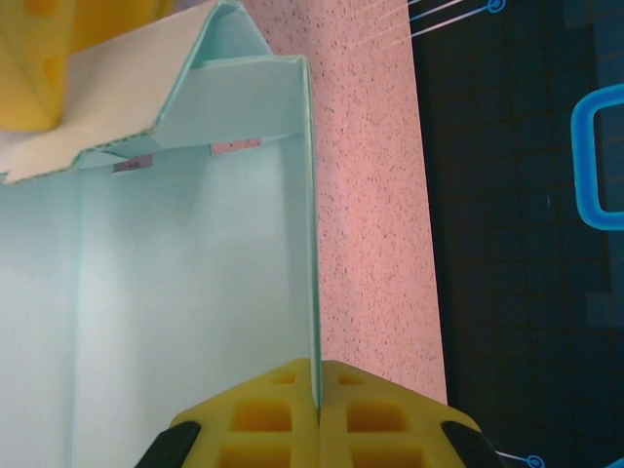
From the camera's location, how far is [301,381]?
0.259ft

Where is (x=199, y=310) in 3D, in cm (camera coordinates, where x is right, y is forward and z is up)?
(-4.1, 13.6, -2.6)

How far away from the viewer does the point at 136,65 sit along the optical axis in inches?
2.94

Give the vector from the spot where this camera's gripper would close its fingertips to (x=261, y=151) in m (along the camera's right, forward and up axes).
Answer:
(-0.018, 0.030, 0.062)

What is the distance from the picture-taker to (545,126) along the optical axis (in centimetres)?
38.2

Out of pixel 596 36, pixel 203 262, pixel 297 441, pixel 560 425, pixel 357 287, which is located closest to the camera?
pixel 297 441

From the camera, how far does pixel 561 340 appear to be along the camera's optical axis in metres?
0.397

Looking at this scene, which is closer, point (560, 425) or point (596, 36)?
point (596, 36)

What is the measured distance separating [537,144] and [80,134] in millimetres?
427

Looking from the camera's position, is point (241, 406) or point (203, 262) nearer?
point (241, 406)

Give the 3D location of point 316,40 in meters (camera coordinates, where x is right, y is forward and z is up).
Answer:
(0.002, 0.283, 0.147)

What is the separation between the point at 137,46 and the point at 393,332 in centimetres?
32.3

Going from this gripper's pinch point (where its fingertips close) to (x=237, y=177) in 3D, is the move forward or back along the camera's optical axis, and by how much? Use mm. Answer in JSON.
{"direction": "forward", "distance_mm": 35}

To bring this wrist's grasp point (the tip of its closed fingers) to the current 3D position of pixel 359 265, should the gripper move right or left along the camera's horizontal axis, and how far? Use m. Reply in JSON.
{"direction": "right", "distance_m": 0.036}

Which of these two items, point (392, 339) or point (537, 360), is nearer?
point (392, 339)

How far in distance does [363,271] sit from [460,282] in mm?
195

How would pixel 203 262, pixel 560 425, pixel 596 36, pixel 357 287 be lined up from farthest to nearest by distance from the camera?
pixel 560 425, pixel 596 36, pixel 357 287, pixel 203 262

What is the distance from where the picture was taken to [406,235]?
15.22 inches

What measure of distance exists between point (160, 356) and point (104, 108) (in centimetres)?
10.0

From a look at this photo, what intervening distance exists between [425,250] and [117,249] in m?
0.344

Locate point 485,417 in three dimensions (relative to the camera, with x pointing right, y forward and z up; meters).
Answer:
(0.207, 0.456, -0.217)

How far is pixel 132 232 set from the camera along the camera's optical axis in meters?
0.146

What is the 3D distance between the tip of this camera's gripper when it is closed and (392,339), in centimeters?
27.5

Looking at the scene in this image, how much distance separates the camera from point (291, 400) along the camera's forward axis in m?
0.071

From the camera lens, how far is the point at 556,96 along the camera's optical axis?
37.3 centimetres

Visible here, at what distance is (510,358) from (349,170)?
0.982ft

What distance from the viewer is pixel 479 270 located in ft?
1.444
